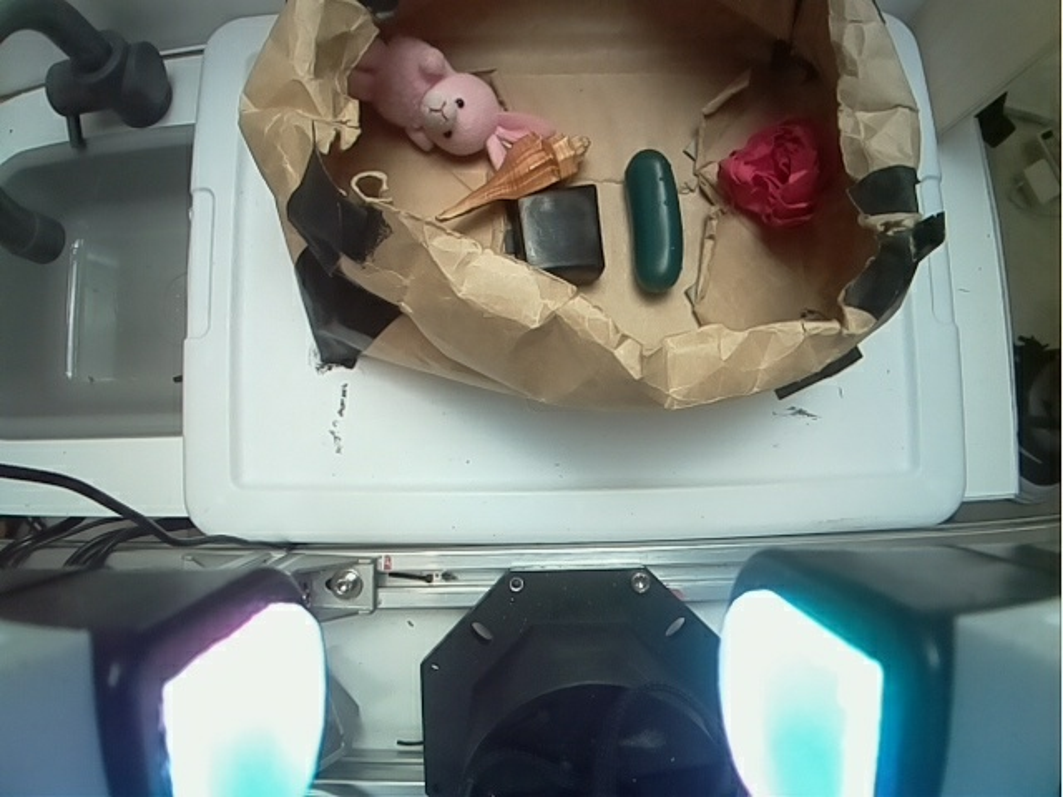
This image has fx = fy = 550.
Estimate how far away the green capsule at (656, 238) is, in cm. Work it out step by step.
Actual size ≈ 7.6 cm
Opposite edges: (647, 149), (662, 293)
Size in the image = √((662 − 647)² + (293 − 149)²) = 145 px
Distance = focal length × actual size / size in the image = 550 × 7.6 / 145 = 28.8 cm
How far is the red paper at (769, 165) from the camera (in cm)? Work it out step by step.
Actual size ≈ 5.1 cm
Opposite edges: (769, 125), (769, 228)
Size in the image = 228 − 125 = 103 px
Distance = focal length × actual size / size in the image = 550 × 5.1 / 103 = 27.2 cm
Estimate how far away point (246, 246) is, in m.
0.30
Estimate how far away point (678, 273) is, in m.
0.28
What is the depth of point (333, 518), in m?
0.29
